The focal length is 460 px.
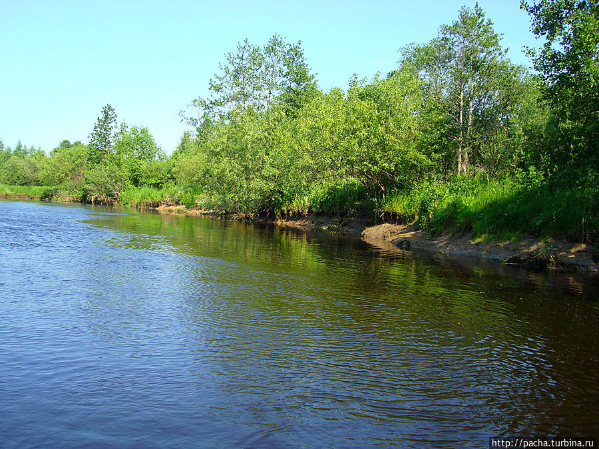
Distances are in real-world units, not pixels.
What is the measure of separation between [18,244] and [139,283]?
10775 millimetres

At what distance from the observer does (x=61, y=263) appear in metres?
16.9

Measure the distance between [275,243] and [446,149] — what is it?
14.7m

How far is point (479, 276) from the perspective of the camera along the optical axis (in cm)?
1731

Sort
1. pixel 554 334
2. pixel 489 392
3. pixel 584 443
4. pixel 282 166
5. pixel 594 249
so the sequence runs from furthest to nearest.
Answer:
1. pixel 282 166
2. pixel 594 249
3. pixel 554 334
4. pixel 489 392
5. pixel 584 443

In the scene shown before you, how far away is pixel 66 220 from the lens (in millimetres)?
37688

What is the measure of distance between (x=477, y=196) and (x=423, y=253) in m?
4.88

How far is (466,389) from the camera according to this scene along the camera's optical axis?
7207 millimetres

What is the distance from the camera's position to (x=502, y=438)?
5.82 meters

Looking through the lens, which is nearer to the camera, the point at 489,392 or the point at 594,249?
the point at 489,392

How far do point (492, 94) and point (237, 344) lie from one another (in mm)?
32224

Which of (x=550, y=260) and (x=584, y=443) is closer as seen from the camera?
(x=584, y=443)

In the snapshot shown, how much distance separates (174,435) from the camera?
5.59 metres

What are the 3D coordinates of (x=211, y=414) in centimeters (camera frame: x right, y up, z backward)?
(-116, -252, -613)

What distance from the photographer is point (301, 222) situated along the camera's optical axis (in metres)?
45.5

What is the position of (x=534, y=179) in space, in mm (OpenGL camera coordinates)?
(11529, 2185, -22703)

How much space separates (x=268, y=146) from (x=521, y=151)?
24.1 meters

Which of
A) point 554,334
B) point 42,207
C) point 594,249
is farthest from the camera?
point 42,207

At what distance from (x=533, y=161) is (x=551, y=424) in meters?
19.6

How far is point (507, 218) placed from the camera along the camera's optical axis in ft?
74.2

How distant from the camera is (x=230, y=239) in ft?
92.8

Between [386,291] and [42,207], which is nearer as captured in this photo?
[386,291]

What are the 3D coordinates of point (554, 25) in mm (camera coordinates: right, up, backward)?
(9865, 7691, -17906)
